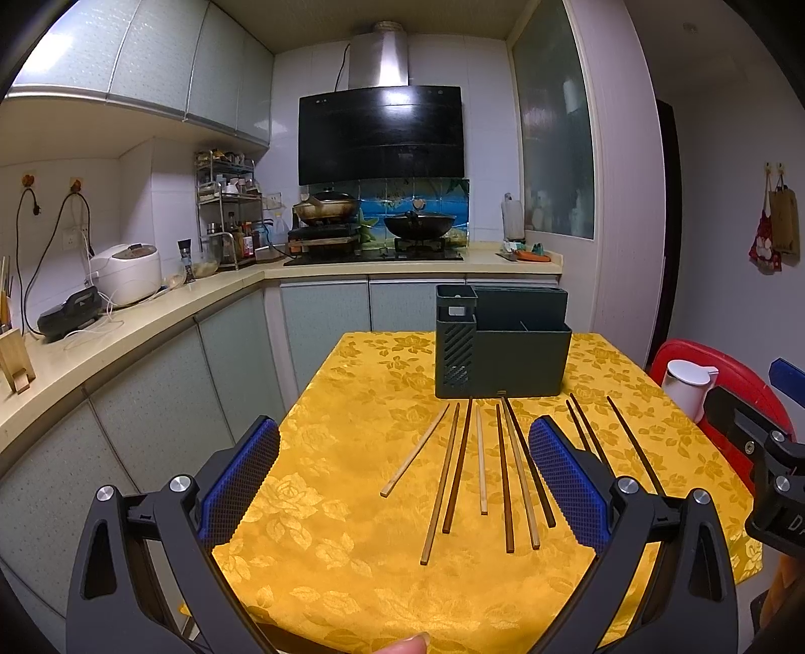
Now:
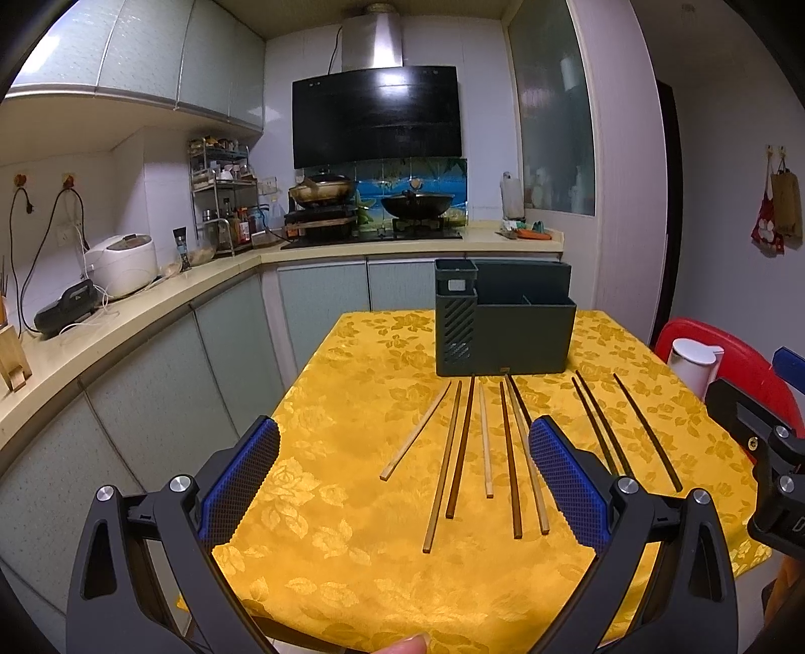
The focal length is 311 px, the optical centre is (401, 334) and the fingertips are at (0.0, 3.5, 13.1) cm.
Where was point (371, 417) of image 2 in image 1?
[372, 437]
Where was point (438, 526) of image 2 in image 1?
[435, 541]
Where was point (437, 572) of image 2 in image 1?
[434, 583]
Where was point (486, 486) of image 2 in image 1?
[481, 504]
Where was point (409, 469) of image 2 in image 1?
[408, 487]
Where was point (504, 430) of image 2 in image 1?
[499, 451]
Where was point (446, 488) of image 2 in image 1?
[443, 505]
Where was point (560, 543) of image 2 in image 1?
[550, 558]
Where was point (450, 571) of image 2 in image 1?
[446, 583]
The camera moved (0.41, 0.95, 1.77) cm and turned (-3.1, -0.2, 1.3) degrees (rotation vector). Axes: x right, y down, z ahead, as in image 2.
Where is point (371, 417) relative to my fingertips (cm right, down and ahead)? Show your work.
In image 1: (372, 437)
Lens distortion: small
Without the rotation = (372, 437) rotated by (3.1, 0.2, -1.3) degrees = (376, 419)
Shift in x = 376 − 371 = 5 px, too small to triangulate
Depth by eye ≈ 38.0 cm
Right of the camera ≈ -3.8 cm
Down from the camera ≈ 10.4 cm
Offset = (right, down, depth) − fingertips = (-3.8, 10.4, 38.0) − (0.0, 3.5, 13.1) = (-3.8, 6.9, 24.9) cm
Between the fingers? no
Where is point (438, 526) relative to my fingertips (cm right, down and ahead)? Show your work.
In image 1: (435, 541)
Lens distortion: too large to triangulate
Depth by eye ≈ 23.0 cm
Right of the camera ≈ 3.2 cm
Down from the camera ≈ 16.7 cm
Offset = (right, down, depth) − fingertips = (3.2, 16.7, 23.0) − (0.0, 3.5, 13.1) = (3.2, 13.2, 9.9) cm
Between the fingers? no
